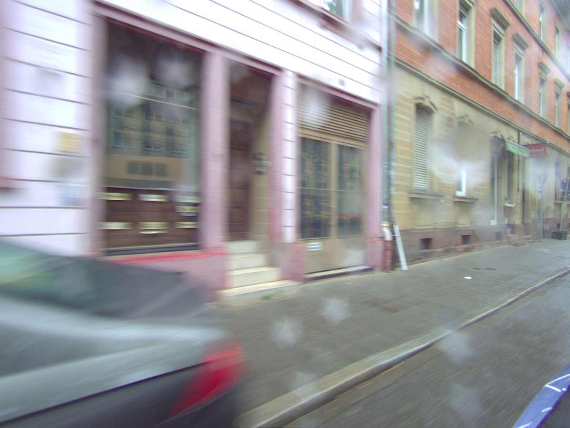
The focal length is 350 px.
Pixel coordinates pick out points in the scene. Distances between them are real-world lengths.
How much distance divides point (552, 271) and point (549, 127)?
12599 millimetres

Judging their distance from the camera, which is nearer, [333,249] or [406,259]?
[333,249]

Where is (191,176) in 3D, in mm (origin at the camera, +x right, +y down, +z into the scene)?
(-1413, -548, 5307)

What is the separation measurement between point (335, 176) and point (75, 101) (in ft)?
19.2

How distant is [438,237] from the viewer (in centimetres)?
950

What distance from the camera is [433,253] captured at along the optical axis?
9275mm

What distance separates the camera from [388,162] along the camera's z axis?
7.81 metres

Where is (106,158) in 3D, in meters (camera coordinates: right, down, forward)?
(-3.39, -1.01, 6.57)

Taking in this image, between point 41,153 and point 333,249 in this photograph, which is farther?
point 333,249

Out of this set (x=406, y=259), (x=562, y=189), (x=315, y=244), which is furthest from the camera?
(x=562, y=189)

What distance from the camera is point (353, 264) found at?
742 cm

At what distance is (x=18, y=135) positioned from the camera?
3442 mm

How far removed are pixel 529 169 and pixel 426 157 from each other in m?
9.28

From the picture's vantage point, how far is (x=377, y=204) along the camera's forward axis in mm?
7682

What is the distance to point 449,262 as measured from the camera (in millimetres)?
8957

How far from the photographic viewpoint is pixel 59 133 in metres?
3.68

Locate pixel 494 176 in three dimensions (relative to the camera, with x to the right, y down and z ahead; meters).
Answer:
(7.94, -1.37, 13.71)

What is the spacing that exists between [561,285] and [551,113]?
14.2 meters

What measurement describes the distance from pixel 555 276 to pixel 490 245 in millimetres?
4091

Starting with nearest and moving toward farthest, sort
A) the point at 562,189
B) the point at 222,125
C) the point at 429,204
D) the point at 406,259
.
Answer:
the point at 222,125 → the point at 406,259 → the point at 429,204 → the point at 562,189

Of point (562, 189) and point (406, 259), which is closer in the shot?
point (406, 259)

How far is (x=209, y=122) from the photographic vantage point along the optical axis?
16.1 feet

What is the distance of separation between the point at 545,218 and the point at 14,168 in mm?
21318
